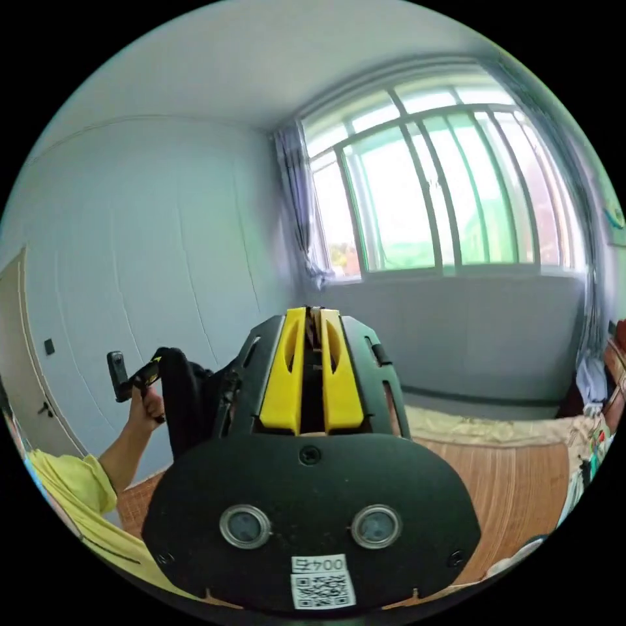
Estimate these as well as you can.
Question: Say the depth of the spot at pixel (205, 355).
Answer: It's 1.483 m away.

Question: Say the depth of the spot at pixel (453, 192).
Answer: It's 1.078 m away.

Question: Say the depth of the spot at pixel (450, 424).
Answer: It's 0.768 m away.

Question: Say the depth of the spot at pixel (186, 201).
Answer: It's 1.225 m away.

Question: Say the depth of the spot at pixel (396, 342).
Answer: It's 1.706 m away.

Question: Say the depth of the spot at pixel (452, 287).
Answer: It's 1.261 m away.

